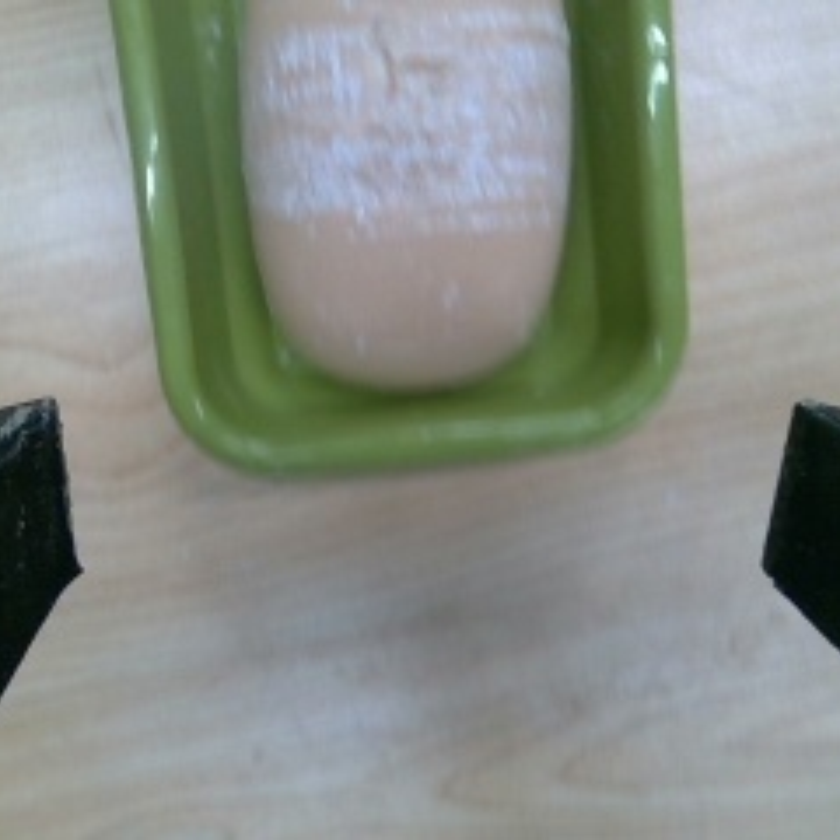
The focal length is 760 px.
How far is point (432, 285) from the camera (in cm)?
12.8
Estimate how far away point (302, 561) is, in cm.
17.4
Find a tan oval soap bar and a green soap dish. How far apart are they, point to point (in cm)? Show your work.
Tan oval soap bar: at (404, 92), depth ≈ 12.4 cm
Green soap dish: at (274, 418), depth ≈ 13.7 cm
Difference in the image plane ≈ 5.8 cm
Depth difference = 13.7 − 12.4 = 1.3 cm
Total distance = √(difference in the image plane² + depth difference²) = √(5.8² + 1.3²) = 5.9 cm
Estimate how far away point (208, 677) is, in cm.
17.9
